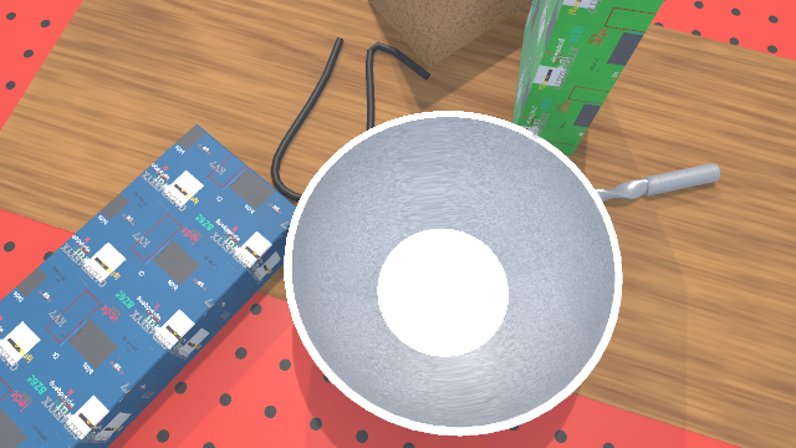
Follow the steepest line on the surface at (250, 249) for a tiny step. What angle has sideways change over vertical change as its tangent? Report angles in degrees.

90°

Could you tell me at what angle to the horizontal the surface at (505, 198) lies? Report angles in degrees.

49°

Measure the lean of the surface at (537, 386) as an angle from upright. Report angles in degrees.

25°

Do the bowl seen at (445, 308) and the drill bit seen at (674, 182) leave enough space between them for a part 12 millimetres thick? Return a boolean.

true

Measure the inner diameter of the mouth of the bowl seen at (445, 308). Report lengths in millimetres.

158 millimetres

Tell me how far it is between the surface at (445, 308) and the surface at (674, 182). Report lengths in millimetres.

164 millimetres

